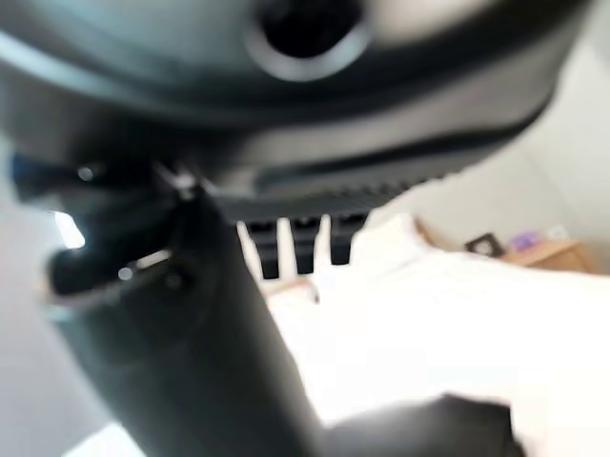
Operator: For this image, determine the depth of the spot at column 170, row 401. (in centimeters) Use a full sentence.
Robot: The z-distance from the camera to the spot at column 170, row 401 is 6.6 cm.
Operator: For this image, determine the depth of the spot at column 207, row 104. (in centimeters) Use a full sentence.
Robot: The z-distance from the camera to the spot at column 207, row 104 is 4.6 cm.
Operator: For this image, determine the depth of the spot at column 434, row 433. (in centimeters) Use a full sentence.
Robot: The z-distance from the camera to the spot at column 434, row 433 is 15.7 cm.
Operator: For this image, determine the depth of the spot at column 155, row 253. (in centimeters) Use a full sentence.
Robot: The z-distance from the camera to the spot at column 155, row 253 is 6.2 cm.
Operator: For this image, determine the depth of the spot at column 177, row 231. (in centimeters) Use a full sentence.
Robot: The z-distance from the camera to the spot at column 177, row 231 is 6.3 cm.
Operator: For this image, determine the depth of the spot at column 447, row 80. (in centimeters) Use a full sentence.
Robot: The z-distance from the camera to the spot at column 447, row 80 is 4.5 cm.
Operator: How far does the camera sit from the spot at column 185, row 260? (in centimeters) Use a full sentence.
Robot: As far as I can tell, the spot at column 185, row 260 is 6.3 cm from the camera.
